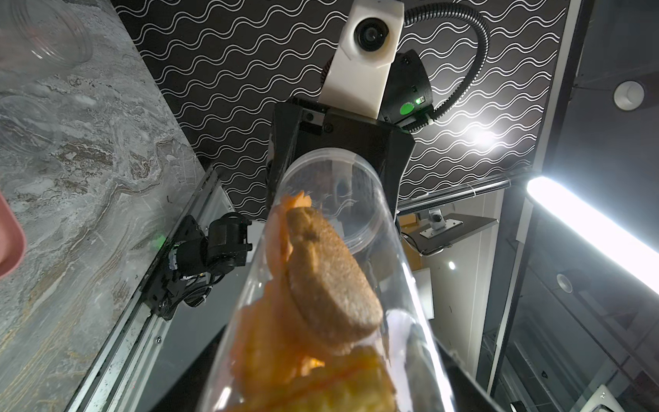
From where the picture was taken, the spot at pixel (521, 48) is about 23.5 inches away.
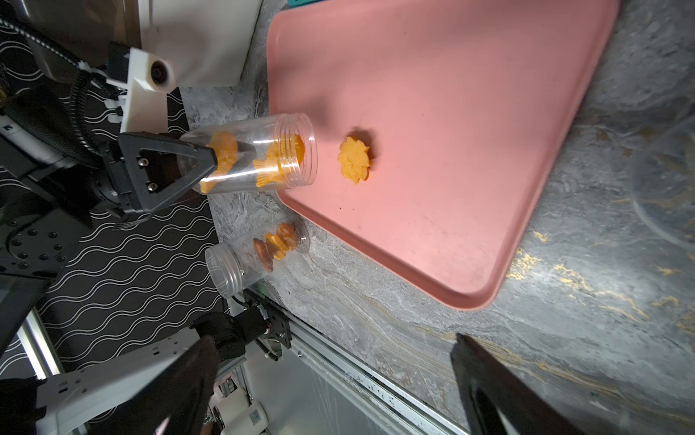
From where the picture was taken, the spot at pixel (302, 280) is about 16.3 inches away.
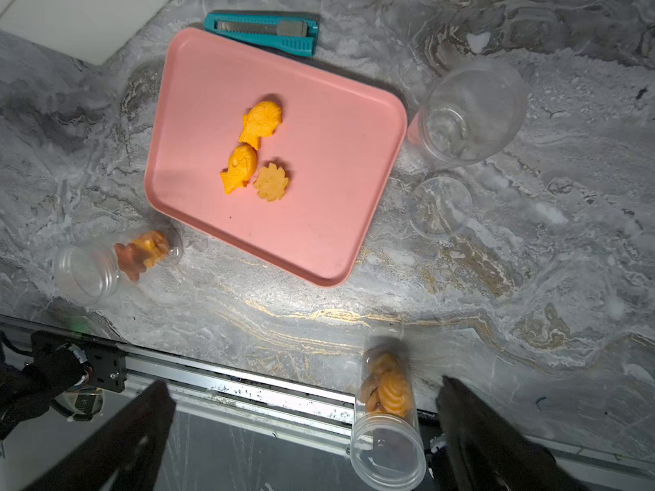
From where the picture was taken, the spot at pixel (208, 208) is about 14.3 inches away.
